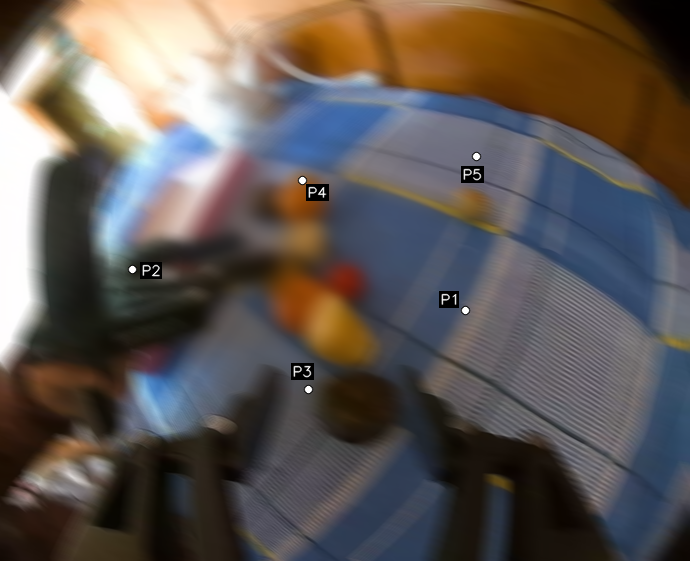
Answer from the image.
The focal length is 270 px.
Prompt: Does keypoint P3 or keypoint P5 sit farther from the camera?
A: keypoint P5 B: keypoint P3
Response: A

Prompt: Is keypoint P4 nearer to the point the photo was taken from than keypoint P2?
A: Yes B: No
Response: B

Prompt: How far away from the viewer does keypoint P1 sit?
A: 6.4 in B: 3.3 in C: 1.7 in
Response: A

